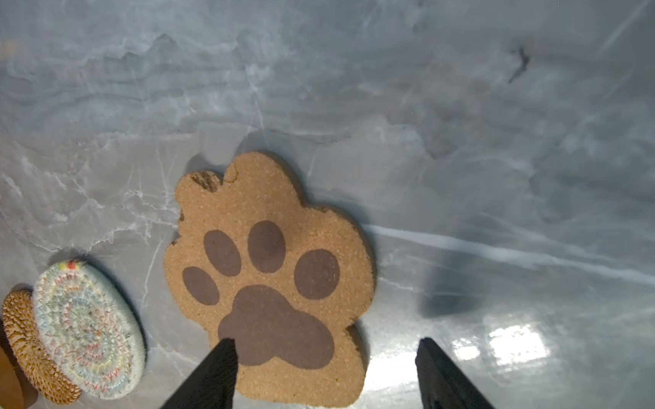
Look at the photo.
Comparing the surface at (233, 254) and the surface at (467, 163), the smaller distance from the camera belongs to the surface at (467, 163).
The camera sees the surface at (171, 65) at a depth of 12.3 cm.
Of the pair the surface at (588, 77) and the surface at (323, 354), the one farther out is the surface at (323, 354).
